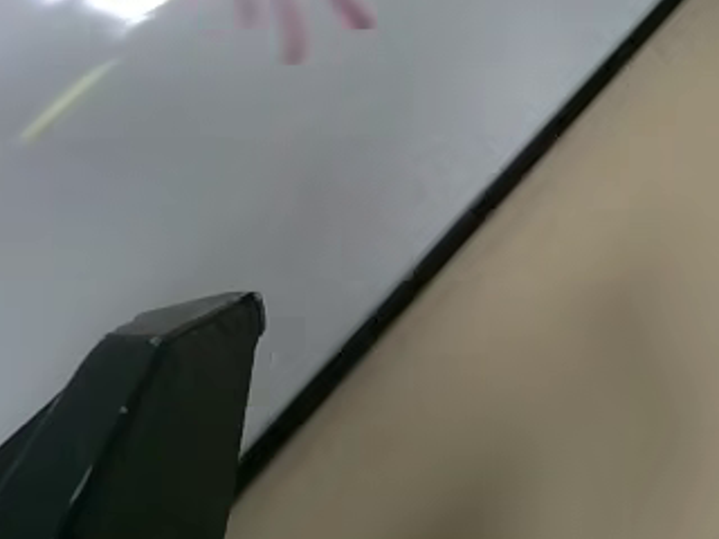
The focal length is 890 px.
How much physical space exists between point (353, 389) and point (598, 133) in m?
0.08

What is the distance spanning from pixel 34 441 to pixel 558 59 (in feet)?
0.47

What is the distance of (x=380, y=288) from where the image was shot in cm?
16.5

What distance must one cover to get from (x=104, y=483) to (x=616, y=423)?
0.10 meters

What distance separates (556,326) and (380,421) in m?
0.04

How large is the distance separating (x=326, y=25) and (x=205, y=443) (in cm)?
10.2

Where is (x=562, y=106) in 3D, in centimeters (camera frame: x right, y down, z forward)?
(4.3, -3.5, 18.4)

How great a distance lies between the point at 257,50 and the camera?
162 mm

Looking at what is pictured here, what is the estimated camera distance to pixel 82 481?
0.214ft

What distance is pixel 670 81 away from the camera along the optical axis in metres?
0.19

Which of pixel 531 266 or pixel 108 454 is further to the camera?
pixel 531 266

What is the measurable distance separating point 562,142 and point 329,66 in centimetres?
5.2

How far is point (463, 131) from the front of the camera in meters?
0.17

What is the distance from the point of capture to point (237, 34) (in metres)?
0.16

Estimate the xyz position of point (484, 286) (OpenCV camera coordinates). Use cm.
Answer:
(2.4, 0.3, 16.8)

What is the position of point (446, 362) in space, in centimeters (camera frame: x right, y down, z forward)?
(1.6, 1.7, 16.0)

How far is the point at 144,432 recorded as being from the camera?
0.234ft

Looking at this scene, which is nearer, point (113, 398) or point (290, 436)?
point (113, 398)

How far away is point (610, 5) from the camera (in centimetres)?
19.0

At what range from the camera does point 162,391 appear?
0.07m
